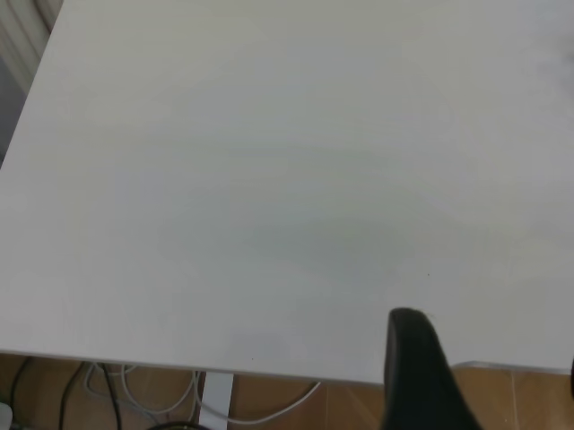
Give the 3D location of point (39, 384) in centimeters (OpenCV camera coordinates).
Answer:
(-58.4, 37.7, 127.6)

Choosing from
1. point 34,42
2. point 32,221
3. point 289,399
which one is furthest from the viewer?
point 289,399

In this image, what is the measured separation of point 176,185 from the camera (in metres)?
0.515

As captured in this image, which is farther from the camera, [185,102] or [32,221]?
[185,102]

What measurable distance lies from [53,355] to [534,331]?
0.387 m

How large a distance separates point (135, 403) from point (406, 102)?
0.993 meters

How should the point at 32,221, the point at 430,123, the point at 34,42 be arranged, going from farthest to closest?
the point at 34,42, the point at 430,123, the point at 32,221

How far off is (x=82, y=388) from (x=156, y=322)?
94.4cm

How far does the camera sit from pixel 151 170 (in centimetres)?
52.3

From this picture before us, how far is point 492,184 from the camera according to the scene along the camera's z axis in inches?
20.19

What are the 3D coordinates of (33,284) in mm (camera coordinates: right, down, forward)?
(-220, 54, 471)

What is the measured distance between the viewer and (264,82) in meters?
0.571

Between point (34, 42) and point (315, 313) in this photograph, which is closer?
point (315, 313)

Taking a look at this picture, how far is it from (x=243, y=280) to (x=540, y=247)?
260mm

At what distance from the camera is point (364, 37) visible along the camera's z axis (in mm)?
596

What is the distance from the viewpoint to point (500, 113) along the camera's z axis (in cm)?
54.9

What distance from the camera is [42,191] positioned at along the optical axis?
514mm

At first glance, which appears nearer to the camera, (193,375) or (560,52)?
(560,52)

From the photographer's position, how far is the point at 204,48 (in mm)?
592

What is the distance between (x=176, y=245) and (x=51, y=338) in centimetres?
12.3

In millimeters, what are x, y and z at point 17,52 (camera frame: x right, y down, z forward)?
(-335, -207, 675)

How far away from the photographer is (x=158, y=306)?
1.513ft

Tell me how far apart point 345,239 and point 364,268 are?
0.031 metres
